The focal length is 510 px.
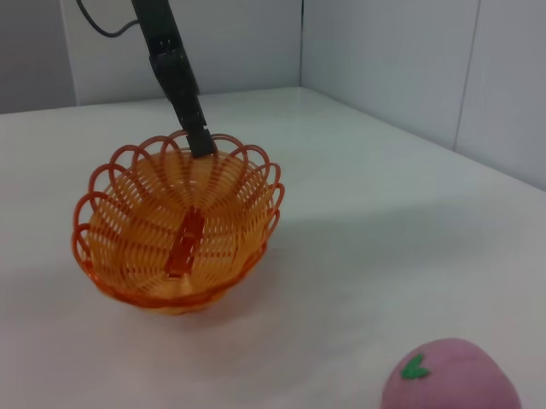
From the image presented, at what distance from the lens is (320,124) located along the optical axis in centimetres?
76.8

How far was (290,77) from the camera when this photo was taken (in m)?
1.011

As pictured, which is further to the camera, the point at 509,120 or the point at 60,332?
the point at 509,120

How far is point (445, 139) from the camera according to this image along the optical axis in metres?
0.687

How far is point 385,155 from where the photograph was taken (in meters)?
0.648

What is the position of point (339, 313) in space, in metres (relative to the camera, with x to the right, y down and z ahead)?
(0.041, 0.074, 0.351)

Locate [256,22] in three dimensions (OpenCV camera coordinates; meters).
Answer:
(-0.040, -0.331, 0.938)

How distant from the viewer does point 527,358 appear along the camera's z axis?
0.316 m

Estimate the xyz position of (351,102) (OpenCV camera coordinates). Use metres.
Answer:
(0.123, -0.174, 0.872)

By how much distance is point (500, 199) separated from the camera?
0.528 meters

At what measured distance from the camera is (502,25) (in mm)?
578

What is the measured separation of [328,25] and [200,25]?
22.1 cm

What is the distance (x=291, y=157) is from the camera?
0.635m

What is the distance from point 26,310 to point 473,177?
1.525ft

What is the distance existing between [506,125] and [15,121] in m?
0.658

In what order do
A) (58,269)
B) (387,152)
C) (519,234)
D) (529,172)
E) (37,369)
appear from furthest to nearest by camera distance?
(387,152) → (529,172) → (519,234) → (58,269) → (37,369)

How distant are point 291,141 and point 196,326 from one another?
0.397 metres

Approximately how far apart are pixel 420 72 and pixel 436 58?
0.035m

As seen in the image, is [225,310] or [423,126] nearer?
[225,310]

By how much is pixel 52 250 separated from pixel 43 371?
144 millimetres

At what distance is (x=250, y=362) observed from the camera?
0.308 meters

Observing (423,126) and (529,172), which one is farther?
(423,126)

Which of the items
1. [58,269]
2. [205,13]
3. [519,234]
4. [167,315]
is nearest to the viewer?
[167,315]
